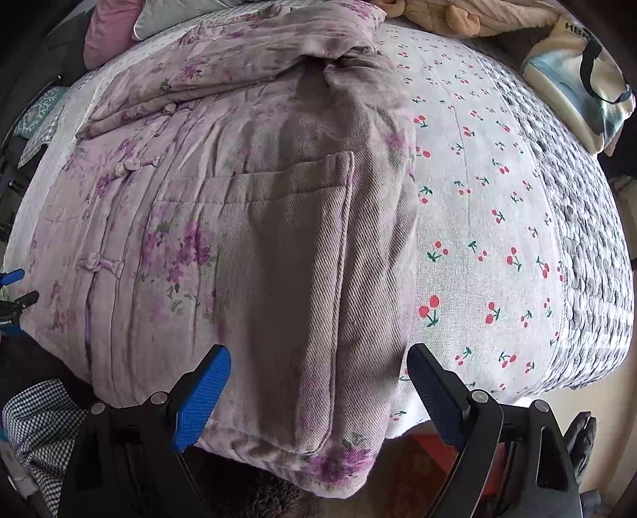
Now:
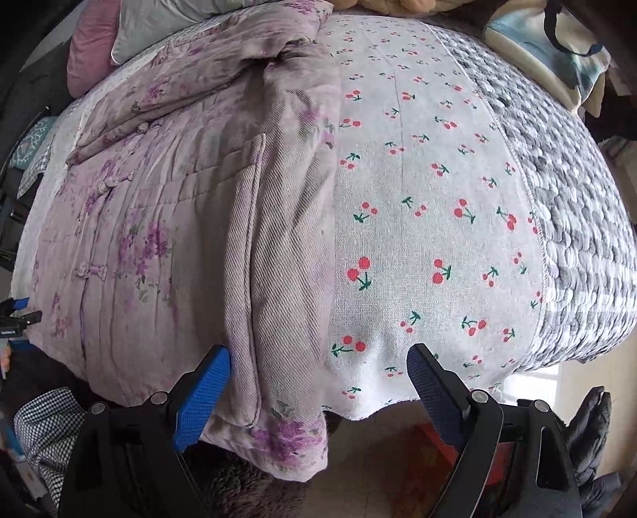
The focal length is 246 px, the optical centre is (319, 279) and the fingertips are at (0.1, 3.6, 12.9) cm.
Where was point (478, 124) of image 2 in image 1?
[525, 171]
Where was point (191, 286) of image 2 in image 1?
[246, 306]
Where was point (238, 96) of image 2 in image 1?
[291, 93]
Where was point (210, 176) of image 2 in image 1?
[271, 182]
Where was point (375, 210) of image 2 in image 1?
[446, 251]
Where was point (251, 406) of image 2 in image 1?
[319, 437]
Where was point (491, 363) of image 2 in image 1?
[511, 390]
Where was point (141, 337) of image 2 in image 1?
[172, 352]
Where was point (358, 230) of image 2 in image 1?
[431, 268]
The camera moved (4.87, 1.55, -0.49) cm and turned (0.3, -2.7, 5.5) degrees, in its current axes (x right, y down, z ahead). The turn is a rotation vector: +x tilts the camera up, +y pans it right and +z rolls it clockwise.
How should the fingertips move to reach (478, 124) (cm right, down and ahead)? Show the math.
Same point in image 1: (525, 171)
Lens distortion: too large to triangulate
Depth by eye ~ 14.4 cm
Right of the camera ~ 13.5 cm
Down from the camera ~ -13.1 cm
From the fingertips = (right, down, depth) - fingertips = (13.5, -13.1, 14.4) - (0.1, 3.6, 12.9) = (13.4, -16.7, 1.5) cm
Between the fingers? no
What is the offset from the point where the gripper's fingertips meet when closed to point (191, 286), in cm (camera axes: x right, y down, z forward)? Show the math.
Same point in image 1: (246, 306)
Lens distortion: too large to triangulate
Depth by eye ~ 14.2 cm
Right of the camera ~ -8.2 cm
Down from the camera ~ 0.4 cm
From the fingertips = (right, down, depth) - fingertips = (-8.2, 0.4, 14.2) - (0.1, 3.6, 12.9) = (-8.3, -3.2, 1.3) cm
Between the fingers? no
